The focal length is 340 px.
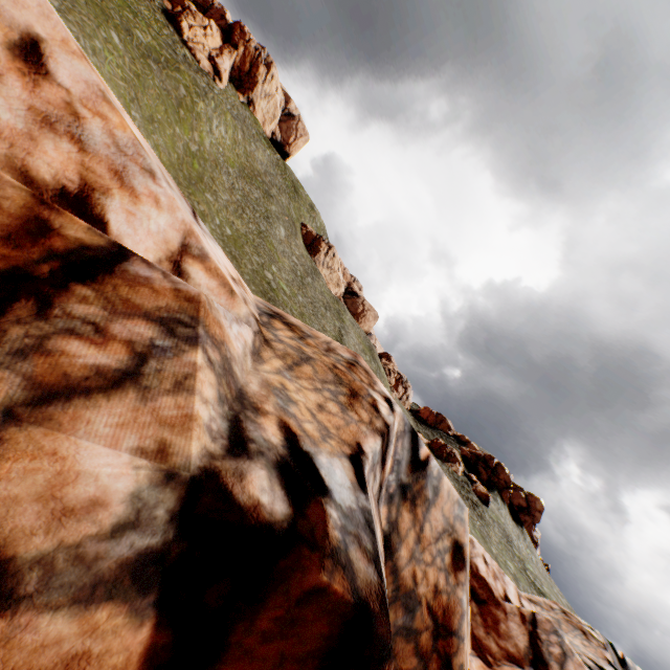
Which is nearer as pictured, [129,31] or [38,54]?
[38,54]

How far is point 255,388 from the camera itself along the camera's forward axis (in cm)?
399

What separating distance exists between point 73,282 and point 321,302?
4557cm

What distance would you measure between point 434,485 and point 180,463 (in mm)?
5651

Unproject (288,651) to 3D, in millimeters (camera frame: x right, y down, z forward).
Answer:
(-367, 2493, 2637)

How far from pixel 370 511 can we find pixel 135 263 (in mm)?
3573

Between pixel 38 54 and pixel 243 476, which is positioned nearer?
pixel 243 476

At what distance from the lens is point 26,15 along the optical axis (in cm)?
313

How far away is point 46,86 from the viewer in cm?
321

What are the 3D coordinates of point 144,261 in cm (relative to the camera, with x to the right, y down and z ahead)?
(-180, -70, 317)

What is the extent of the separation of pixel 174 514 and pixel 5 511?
0.94m

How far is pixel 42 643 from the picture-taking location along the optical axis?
1.89 m

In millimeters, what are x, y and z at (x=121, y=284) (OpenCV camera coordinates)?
(-1910, -455, 3004)

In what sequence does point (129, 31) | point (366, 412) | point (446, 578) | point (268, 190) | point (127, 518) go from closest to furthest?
point (127, 518), point (366, 412), point (446, 578), point (129, 31), point (268, 190)

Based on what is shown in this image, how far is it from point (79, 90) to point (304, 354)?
408 cm

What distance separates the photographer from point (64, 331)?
8.48 ft

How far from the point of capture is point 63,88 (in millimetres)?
3312

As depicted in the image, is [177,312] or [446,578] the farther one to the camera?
[446,578]

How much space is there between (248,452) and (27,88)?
395cm

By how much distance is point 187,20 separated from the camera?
184ft

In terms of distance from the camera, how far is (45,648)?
6.23 feet

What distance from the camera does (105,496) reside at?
2.21 metres

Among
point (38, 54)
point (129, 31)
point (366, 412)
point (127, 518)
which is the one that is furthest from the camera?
point (129, 31)
